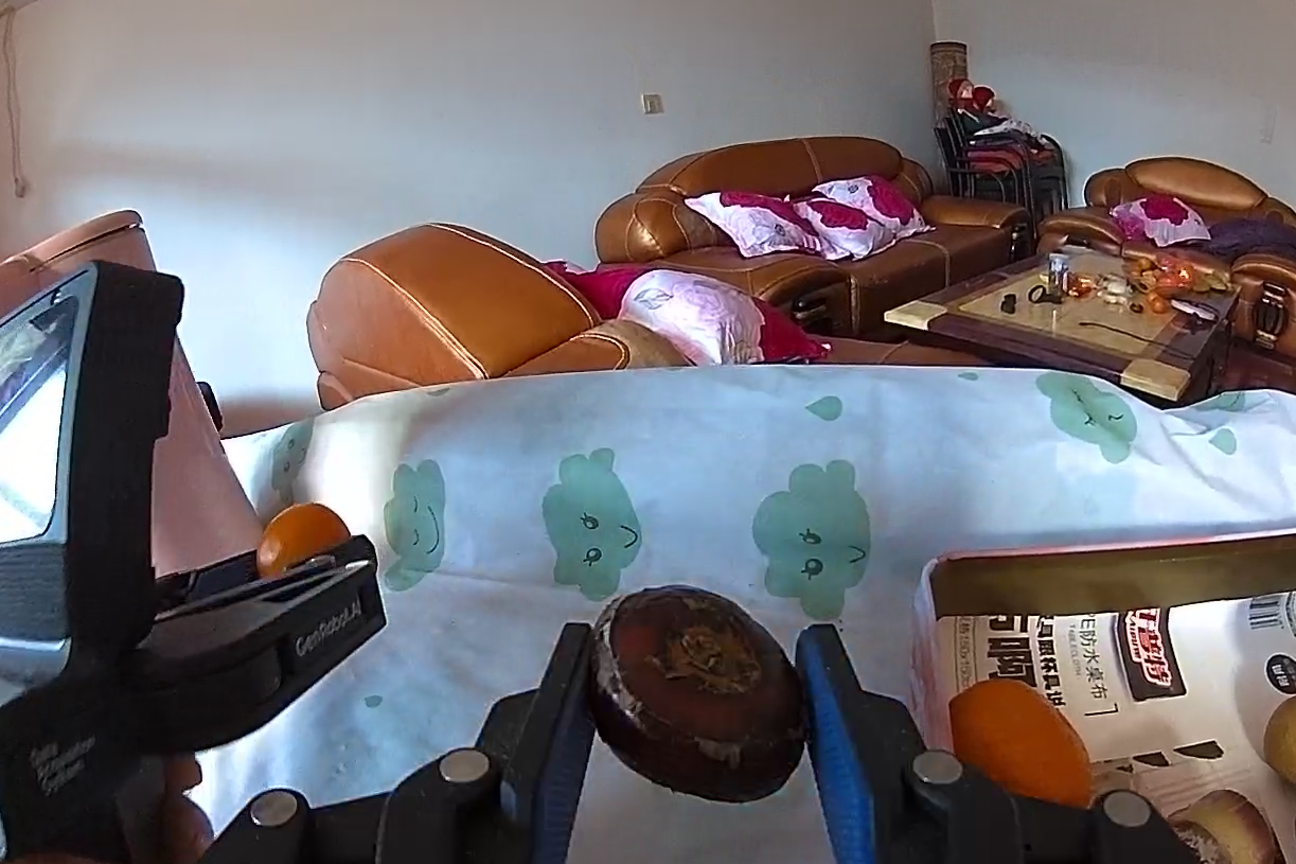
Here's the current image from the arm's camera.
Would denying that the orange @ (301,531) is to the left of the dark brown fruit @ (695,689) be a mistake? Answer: Yes.
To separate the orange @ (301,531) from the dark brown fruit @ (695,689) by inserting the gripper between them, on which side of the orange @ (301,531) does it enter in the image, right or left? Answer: Right.
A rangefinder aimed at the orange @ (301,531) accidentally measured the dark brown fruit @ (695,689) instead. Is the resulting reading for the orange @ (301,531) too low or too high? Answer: Too low.
